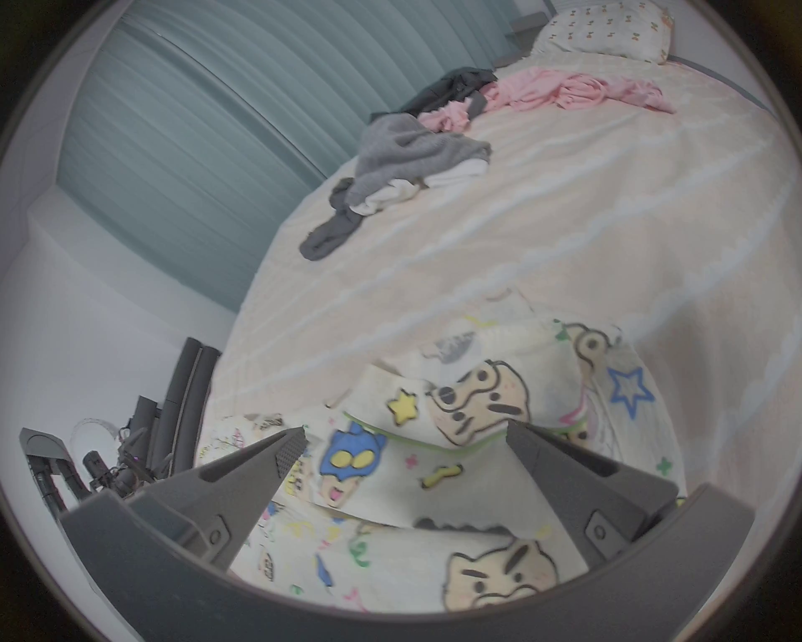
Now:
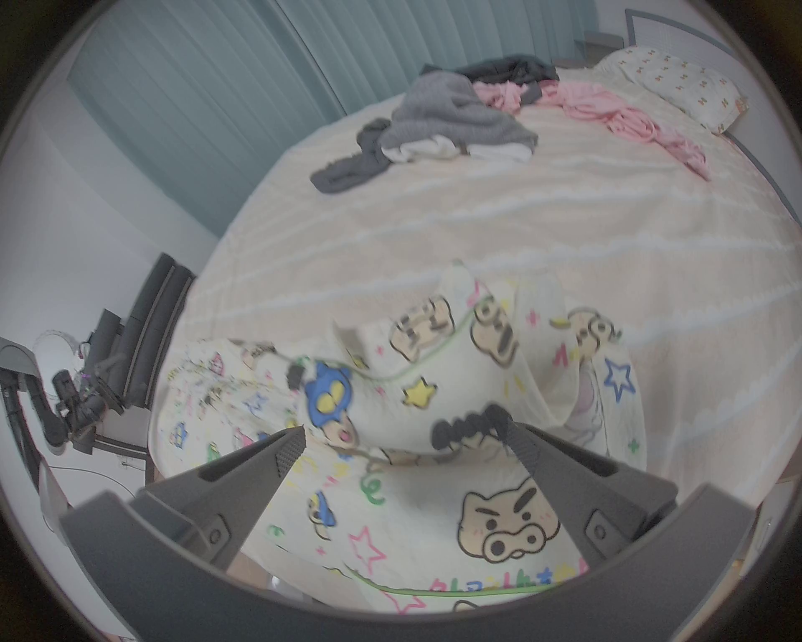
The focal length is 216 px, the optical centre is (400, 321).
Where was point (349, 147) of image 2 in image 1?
[327, 211]
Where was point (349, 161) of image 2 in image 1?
[324, 227]
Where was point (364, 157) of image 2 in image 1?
[336, 220]
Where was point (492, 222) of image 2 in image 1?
[457, 249]
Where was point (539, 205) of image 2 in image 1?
[501, 215]
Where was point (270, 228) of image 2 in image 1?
[273, 302]
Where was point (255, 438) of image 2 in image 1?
[268, 505]
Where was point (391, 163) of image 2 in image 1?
[363, 217]
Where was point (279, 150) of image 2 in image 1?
[277, 225]
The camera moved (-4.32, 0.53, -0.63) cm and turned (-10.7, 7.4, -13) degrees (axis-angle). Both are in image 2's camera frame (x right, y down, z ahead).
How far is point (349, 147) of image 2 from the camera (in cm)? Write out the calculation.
In image 1: (327, 211)
Lens distortion: too large to triangulate
Depth: about 44.9 cm
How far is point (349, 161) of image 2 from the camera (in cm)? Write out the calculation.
In image 1: (324, 227)
Lens distortion: too large to triangulate
Depth: about 30.6 cm
